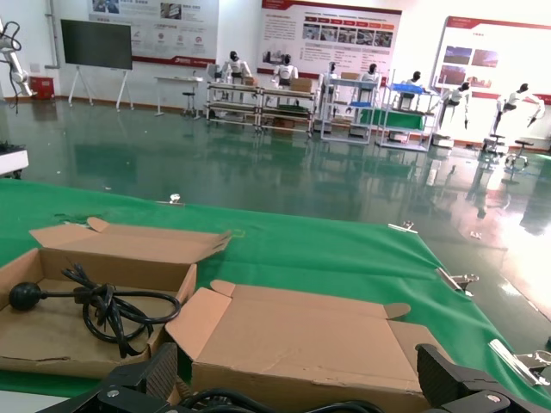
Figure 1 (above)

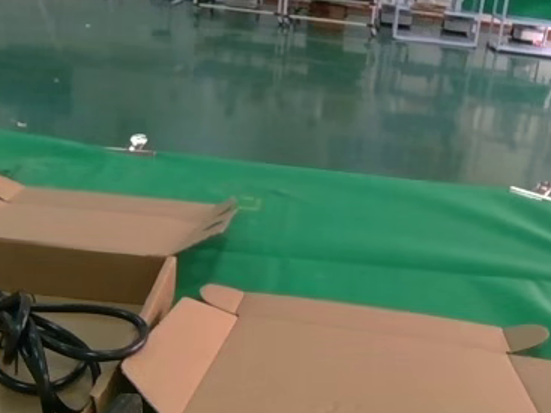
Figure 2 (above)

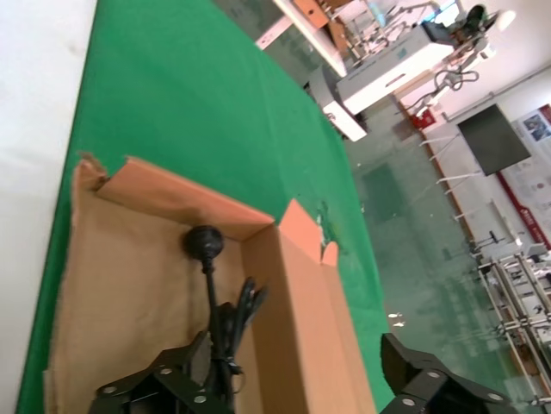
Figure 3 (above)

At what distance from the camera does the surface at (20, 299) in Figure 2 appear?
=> approximately 0.42 meters
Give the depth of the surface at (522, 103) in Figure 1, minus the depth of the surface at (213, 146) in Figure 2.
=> 3.05 meters
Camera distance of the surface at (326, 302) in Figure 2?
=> approximately 0.55 meters
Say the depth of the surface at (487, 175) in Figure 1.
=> approximately 5.36 meters
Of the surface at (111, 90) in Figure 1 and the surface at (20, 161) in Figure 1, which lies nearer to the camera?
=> the surface at (20, 161) in Figure 1
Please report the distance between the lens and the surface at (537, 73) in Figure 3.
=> approximately 6.17 meters
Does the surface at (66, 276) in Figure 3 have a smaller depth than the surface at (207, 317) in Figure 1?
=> yes
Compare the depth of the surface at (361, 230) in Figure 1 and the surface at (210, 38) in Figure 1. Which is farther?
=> the surface at (210, 38) in Figure 1
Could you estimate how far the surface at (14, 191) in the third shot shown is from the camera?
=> approximately 0.23 meters
